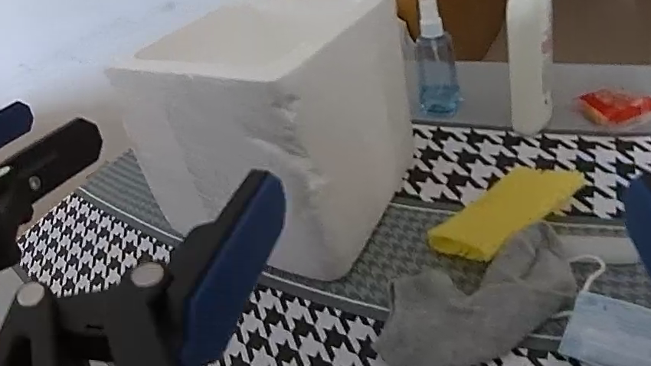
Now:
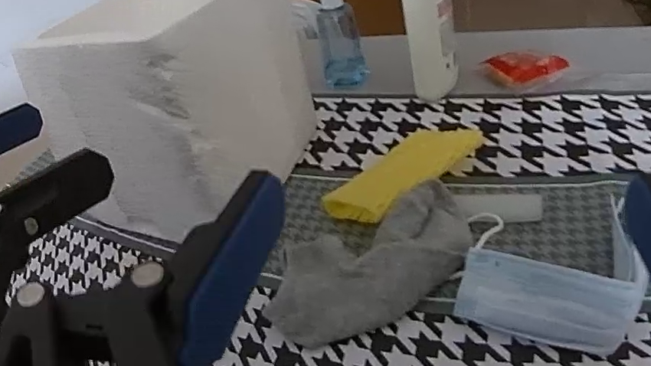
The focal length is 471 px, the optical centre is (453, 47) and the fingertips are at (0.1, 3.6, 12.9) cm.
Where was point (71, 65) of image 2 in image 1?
[179, 94]
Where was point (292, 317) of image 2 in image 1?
[401, 350]
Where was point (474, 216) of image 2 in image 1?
[576, 257]
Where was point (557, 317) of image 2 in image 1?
out of view
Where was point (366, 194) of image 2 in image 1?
[474, 231]
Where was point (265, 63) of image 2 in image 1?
[376, 97]
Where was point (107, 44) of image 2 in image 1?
[225, 80]
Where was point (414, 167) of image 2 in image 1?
[521, 207]
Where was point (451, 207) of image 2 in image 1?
[556, 247]
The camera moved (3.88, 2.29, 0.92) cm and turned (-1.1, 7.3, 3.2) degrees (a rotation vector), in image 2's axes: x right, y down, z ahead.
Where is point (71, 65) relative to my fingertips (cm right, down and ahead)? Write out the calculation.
In image 1: (179, 94)
Lens distortion: too large to triangulate
Depth by eye: about 21.9 cm
Right of the camera: about -23.7 cm
Down from the camera: about 1.1 cm
From the fingertips = (right, down, depth) - fingertips = (-23.7, 1.1, 21.9) - (0.1, 3.6, 12.9) = (-23.8, -2.5, 9.0) cm
If I closed now, would that point be between the fingertips? no
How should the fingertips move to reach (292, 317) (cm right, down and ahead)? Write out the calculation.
In image 1: (401, 350)
Lens distortion: too large to triangulate
Depth by eye: about 21.2 cm
Right of the camera: about -8.7 cm
Down from the camera: about 14.5 cm
From the fingertips = (right, down, depth) - fingertips = (-8.7, 14.5, 21.2) - (0.1, 3.6, 12.9) = (-8.8, 10.9, 8.3) cm
If I closed now, would that point be between the fingertips? no
